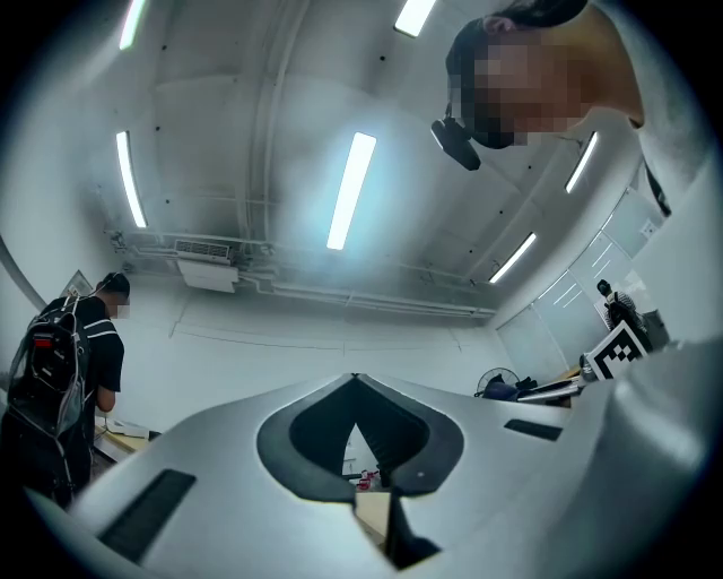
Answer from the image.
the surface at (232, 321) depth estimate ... 2.174 m
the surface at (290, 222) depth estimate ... 2.375 m
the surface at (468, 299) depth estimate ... 4.031 m
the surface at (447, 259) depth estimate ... 3.567 m
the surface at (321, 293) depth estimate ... 2.395 m
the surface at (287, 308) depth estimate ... 2.660 m
